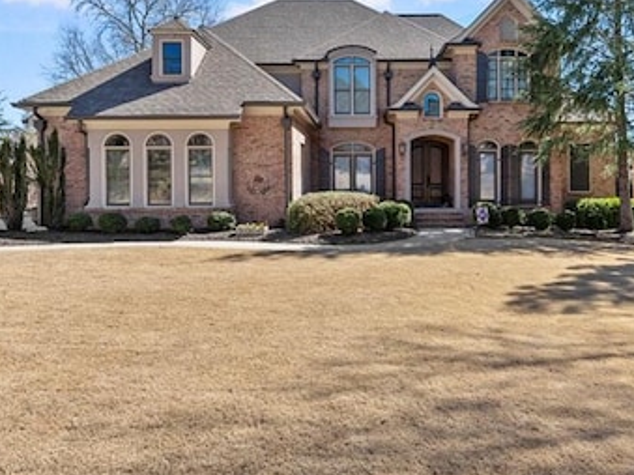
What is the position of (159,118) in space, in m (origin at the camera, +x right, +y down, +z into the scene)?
(-4.72, -3.64, 18.90)

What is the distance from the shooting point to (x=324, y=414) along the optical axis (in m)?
4.51

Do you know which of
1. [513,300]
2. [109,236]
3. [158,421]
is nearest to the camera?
[158,421]

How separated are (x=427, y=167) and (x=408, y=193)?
2.94m

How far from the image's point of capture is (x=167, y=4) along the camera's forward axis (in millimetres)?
38294

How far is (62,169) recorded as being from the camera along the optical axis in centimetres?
1989

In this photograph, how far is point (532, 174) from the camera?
22980 millimetres

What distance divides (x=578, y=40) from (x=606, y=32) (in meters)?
0.92

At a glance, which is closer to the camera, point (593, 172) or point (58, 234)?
point (58, 234)

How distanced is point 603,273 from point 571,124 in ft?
31.2

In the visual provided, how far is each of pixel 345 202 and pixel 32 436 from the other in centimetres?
1402

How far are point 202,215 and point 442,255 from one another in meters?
8.70

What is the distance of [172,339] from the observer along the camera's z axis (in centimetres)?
679

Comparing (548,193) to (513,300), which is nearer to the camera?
(513,300)

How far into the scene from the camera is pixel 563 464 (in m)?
3.64

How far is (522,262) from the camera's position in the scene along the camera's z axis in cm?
1237

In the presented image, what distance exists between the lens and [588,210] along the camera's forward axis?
20.0 meters

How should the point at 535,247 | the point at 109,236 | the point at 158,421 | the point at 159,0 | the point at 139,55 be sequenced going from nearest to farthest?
the point at 158,421
the point at 535,247
the point at 109,236
the point at 139,55
the point at 159,0

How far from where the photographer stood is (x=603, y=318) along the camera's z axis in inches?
294

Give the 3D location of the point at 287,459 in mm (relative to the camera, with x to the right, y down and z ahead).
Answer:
(-166, 1303, 3809)

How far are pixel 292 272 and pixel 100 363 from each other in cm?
570

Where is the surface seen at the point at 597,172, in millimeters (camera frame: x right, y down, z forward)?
(10862, -2504, 22926)

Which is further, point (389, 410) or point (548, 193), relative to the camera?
point (548, 193)
